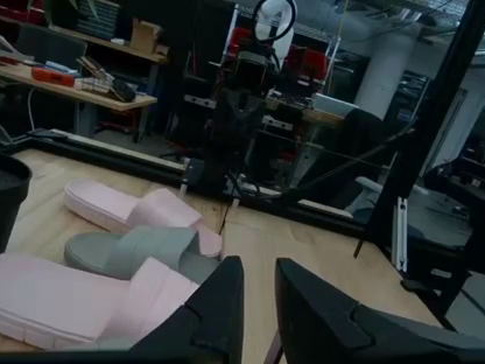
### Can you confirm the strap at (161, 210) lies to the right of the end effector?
no

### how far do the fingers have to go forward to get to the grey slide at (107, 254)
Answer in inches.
10.9 in

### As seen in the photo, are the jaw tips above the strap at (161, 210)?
no

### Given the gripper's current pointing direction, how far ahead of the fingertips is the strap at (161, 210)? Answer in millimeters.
366 mm

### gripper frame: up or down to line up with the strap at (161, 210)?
down

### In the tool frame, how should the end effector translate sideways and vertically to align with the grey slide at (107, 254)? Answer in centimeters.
left: 14.0 cm, then down: 12.7 cm

